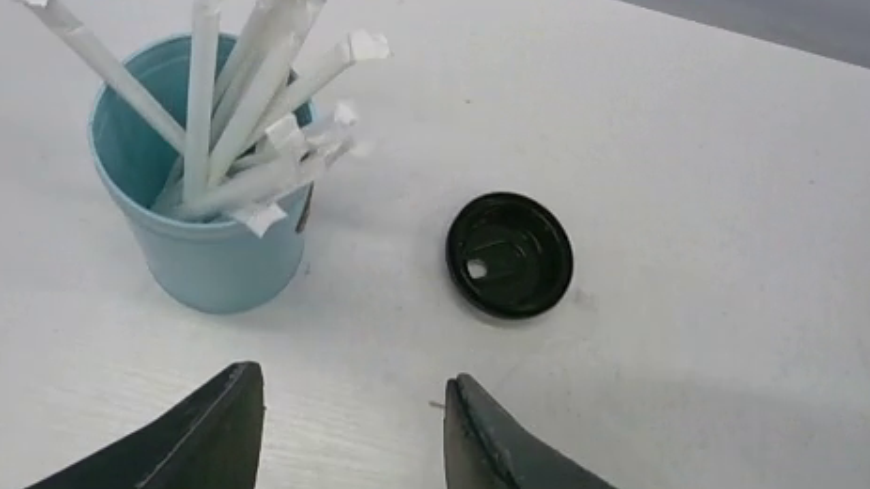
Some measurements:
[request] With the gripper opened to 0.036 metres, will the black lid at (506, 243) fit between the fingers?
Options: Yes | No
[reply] No
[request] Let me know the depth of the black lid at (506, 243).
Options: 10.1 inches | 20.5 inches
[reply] 20.5 inches
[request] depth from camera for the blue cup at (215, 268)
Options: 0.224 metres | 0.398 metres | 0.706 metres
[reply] 0.398 metres
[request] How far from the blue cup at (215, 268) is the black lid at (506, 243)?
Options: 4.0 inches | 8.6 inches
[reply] 8.6 inches
